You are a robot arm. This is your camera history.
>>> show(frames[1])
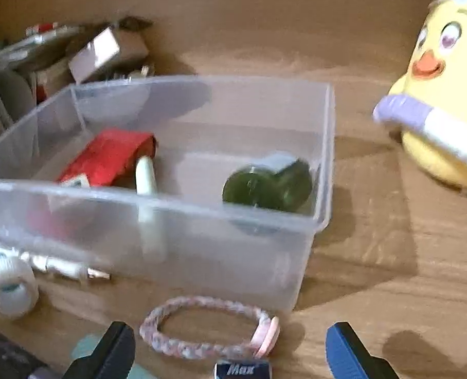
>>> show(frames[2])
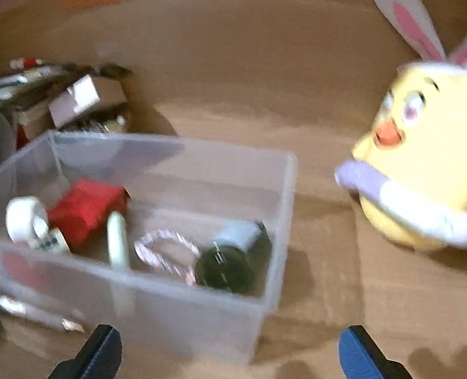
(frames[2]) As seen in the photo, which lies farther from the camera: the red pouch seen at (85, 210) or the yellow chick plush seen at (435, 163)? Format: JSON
{"result": "red pouch"}
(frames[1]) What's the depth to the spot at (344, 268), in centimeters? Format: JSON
{"result_cm": 18.5}
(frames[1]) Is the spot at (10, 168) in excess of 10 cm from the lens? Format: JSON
{"result": true}
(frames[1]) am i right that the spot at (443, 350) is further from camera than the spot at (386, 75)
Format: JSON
{"result": false}
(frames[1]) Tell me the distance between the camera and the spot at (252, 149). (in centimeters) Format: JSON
{"result_cm": 28.6}
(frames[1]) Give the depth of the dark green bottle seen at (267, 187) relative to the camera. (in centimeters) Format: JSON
{"result_cm": 17.4}
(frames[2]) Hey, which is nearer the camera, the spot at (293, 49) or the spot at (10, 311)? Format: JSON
{"result": "spot at (10, 311)"}
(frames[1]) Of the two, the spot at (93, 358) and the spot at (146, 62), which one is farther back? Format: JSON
{"result": "spot at (146, 62)"}
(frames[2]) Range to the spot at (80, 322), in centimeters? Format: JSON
{"result_cm": 19.1}
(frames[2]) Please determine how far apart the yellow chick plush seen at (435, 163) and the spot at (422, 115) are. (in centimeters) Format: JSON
{"result_cm": 4.0}
